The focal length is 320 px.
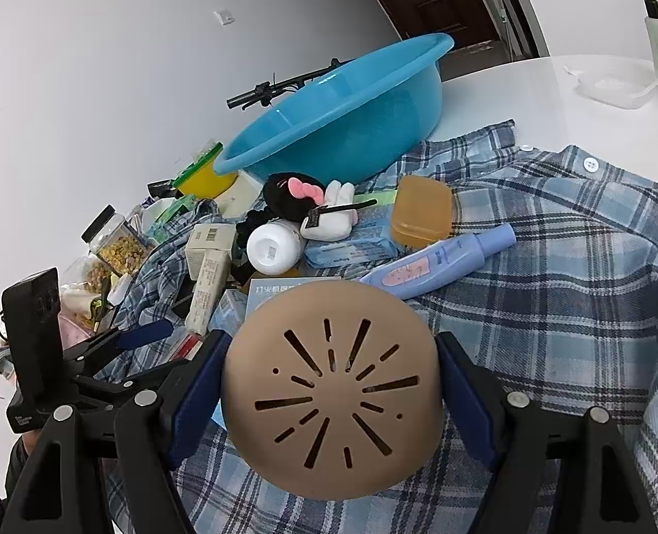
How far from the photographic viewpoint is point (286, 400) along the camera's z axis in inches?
3.68

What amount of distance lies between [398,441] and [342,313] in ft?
0.155

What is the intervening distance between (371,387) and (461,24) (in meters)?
4.277

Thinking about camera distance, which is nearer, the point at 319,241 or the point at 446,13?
the point at 319,241

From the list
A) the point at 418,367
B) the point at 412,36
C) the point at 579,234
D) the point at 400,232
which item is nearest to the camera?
the point at 418,367

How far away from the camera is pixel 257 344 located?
0.321ft

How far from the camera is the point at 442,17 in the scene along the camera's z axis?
2.751 metres

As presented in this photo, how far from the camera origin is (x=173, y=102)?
0.916m

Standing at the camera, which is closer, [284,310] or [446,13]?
[284,310]

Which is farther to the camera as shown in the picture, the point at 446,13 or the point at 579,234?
the point at 446,13

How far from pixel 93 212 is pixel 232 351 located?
0.890 metres

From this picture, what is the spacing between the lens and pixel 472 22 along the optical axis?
8.703 ft

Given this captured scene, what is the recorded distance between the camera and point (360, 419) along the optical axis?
0.302 feet

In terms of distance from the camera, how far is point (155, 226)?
582 millimetres

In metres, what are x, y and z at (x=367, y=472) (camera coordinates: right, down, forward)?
(0.013, 0.067, 0.087)

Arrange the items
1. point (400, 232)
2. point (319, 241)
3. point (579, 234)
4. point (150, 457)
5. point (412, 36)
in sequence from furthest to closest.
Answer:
1. point (412, 36)
2. point (319, 241)
3. point (400, 232)
4. point (579, 234)
5. point (150, 457)

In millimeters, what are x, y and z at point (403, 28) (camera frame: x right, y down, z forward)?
(950, -2975, 3051)

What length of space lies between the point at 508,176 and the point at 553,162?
0.039 meters

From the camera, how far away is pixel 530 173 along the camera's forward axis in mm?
192

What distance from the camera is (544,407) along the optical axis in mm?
104

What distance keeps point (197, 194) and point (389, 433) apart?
687 mm

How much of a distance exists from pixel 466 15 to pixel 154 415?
14.147 feet

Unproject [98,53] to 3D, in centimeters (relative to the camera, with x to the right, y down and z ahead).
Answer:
(-77.1, -69.5, 64.7)
